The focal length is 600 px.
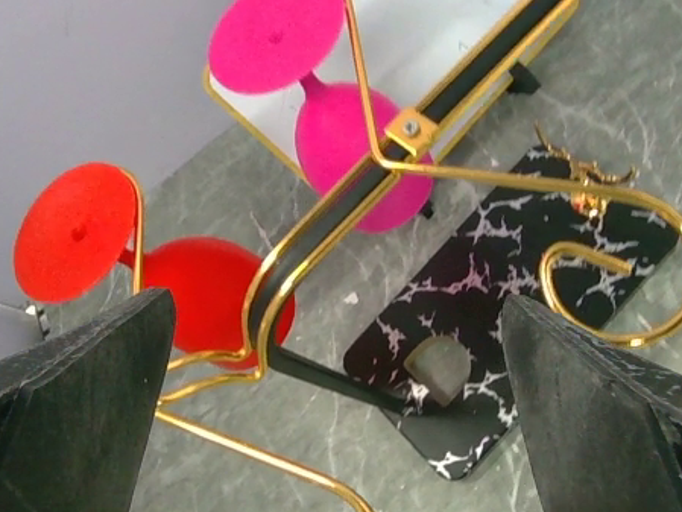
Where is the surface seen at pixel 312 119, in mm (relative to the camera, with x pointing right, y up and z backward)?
(-17, 80, -346)

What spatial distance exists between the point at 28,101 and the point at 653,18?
0.58 meters

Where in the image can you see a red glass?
(199,297)

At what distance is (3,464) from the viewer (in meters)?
0.08

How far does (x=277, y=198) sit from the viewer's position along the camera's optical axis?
62.5 centimetres

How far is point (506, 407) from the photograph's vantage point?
45.2cm

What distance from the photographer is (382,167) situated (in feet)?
0.83

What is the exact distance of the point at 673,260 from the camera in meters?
0.46

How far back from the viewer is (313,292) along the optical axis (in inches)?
22.46

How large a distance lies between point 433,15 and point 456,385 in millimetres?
322

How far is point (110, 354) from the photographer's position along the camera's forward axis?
112 millimetres

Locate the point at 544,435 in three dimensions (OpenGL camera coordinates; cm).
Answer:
(4.0, -3.5, -11.9)

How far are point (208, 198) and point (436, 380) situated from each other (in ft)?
1.09

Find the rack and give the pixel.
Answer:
(465,167)

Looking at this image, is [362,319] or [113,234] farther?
[362,319]

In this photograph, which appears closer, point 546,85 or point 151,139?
point 546,85

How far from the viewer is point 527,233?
488mm

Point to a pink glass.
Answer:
(344, 152)

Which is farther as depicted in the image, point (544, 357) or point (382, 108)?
point (382, 108)

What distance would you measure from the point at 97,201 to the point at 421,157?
16.1 cm
